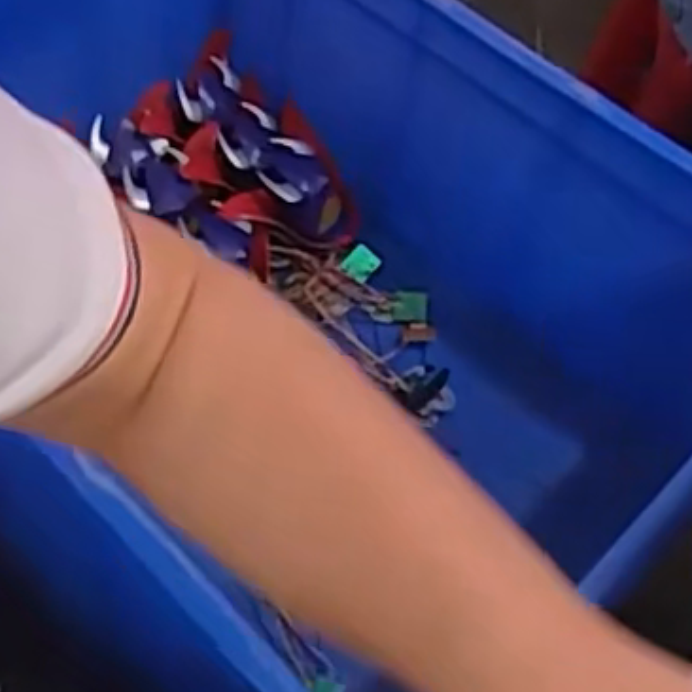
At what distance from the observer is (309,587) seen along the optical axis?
0.315 m

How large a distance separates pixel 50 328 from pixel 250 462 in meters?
0.070

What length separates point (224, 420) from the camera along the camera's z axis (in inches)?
12.59

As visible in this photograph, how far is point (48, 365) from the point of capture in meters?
0.281

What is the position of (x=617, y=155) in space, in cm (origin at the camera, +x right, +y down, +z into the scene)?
(16.7, -11.7, 69.8)

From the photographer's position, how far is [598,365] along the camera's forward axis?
2.545ft

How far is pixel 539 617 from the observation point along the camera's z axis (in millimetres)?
299

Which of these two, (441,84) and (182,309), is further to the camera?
(441,84)

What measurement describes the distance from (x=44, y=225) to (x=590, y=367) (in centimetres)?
56.1

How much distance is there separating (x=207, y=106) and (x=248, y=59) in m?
0.050

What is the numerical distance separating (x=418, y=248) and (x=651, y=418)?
0.213 metres

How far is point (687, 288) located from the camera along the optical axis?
712 mm

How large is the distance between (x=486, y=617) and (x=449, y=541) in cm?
2.2

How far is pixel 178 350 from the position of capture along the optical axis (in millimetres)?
330

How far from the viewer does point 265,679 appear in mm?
475

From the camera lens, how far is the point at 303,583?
31.6 cm

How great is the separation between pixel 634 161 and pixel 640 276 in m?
0.080

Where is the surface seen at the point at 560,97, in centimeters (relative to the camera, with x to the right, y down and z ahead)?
(13.4, -15.6, 70.5)

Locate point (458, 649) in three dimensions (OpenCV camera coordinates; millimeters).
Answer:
(28, 77, 294)
